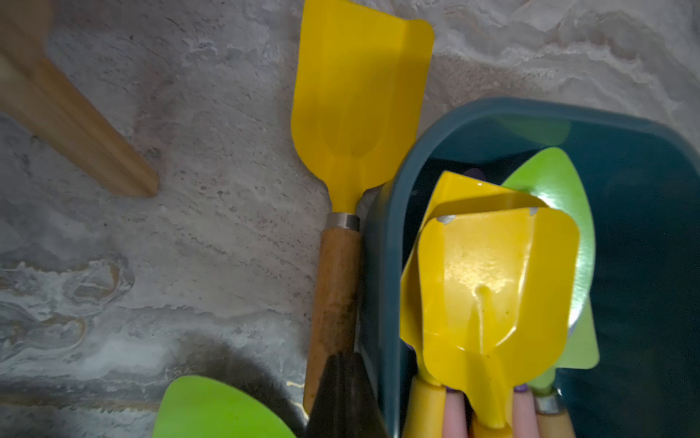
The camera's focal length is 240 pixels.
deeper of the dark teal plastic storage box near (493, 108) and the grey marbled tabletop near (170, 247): The grey marbled tabletop.
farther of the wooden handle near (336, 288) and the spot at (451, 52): The spot at (451, 52).
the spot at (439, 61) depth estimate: 6.0 inches.
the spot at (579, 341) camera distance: 5.0 inches.
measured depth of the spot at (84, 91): 4.5 inches.
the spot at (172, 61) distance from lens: 4.8 inches.
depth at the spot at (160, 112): 4.7 inches.
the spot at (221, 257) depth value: 4.9 inches.
